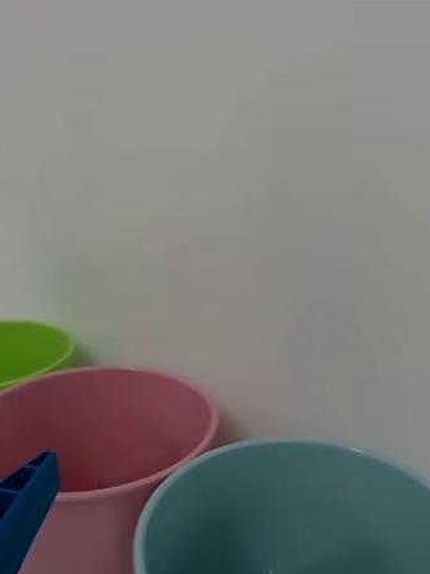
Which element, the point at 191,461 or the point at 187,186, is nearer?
the point at 191,461

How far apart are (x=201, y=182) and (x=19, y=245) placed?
25.2cm

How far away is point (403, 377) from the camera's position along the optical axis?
295 mm

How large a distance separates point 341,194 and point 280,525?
21.4cm

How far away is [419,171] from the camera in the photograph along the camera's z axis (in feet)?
0.883

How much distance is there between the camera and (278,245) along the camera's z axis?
1.093 feet

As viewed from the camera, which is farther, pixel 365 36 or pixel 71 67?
pixel 71 67

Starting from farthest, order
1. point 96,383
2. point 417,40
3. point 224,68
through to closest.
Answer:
point 96,383 > point 224,68 > point 417,40

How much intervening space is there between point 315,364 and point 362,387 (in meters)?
0.035

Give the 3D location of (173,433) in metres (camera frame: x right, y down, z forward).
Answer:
(-0.033, 0.117, 0.399)

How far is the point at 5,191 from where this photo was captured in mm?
521

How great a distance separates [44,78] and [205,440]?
0.334 metres

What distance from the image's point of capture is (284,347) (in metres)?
0.345

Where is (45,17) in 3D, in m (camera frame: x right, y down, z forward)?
(-0.139, -0.221, 0.432)

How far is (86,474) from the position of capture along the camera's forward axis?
0.421 metres

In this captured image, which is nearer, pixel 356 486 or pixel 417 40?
pixel 417 40

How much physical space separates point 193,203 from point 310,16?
14.1cm

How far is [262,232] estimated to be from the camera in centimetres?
33.9

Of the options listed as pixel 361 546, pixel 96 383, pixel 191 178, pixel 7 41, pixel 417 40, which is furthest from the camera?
pixel 7 41

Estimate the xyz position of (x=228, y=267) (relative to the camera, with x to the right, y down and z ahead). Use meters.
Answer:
(0.010, -0.014, 0.363)

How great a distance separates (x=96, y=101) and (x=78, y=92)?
23 mm

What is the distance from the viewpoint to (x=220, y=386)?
1.281ft

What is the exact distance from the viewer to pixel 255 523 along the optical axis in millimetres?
314
